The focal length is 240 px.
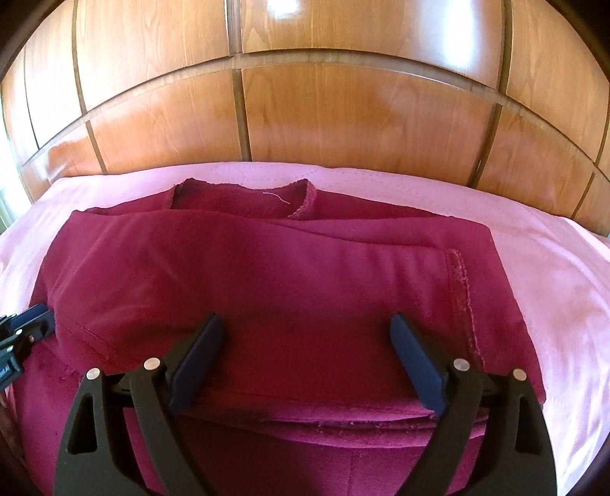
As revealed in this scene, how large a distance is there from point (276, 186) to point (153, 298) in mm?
211

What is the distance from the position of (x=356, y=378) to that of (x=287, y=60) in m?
0.360

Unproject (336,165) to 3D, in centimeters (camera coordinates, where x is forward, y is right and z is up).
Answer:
(35.9, 5.5, 14.4)

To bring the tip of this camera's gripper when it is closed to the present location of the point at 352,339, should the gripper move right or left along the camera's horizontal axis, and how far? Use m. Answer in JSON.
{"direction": "right", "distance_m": 0.023}

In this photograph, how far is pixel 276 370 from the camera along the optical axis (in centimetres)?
9.6

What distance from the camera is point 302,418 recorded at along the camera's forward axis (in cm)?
8.1

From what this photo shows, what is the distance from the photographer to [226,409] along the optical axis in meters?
0.081

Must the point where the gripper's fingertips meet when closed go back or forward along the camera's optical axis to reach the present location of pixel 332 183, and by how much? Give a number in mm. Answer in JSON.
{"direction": "forward", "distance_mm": 159}

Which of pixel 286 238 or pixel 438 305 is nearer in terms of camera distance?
pixel 438 305

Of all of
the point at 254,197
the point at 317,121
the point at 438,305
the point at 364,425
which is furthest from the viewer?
the point at 317,121

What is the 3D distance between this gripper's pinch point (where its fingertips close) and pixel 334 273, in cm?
3.1

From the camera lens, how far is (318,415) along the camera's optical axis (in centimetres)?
8.0

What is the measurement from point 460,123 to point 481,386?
1.240 ft

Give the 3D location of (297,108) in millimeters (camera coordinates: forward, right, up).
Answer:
(298, -7, 215)

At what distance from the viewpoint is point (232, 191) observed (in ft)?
0.740

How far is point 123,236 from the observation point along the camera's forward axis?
0.476 ft

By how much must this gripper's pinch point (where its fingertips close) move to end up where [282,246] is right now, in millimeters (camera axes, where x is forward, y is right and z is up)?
(10, -13, 42)

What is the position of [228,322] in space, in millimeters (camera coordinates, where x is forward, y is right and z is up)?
(114, -38, -35)

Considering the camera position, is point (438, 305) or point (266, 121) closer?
point (438, 305)

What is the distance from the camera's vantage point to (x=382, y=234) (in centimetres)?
15.1

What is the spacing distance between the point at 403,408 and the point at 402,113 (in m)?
0.355

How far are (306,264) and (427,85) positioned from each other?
32.2 cm

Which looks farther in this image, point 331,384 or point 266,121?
point 266,121

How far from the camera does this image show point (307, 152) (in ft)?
1.145

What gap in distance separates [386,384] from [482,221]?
269 millimetres

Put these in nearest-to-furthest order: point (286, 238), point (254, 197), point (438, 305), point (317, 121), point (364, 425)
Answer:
point (364, 425) < point (438, 305) < point (286, 238) < point (254, 197) < point (317, 121)

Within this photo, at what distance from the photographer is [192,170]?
1.106ft
